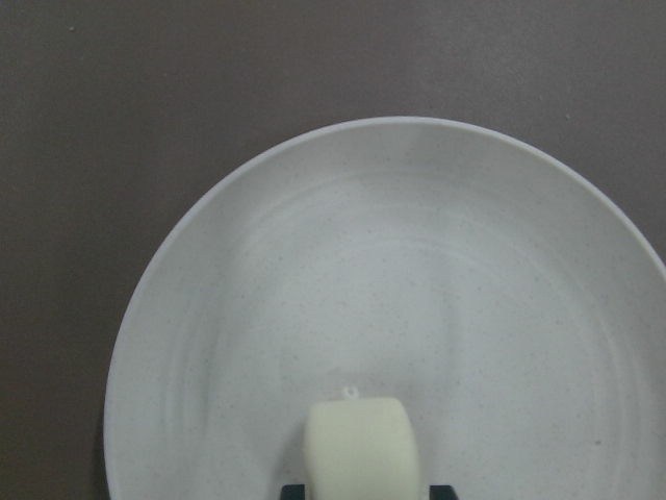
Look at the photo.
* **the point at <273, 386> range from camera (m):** 0.179
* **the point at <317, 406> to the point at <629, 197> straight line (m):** 0.161
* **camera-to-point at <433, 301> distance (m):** 0.189
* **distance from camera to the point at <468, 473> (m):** 0.175
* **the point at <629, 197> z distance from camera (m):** 0.207
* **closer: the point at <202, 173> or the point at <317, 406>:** point at <317, 406>
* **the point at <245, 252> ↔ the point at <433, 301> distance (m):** 0.075
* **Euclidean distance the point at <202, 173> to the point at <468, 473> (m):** 0.156
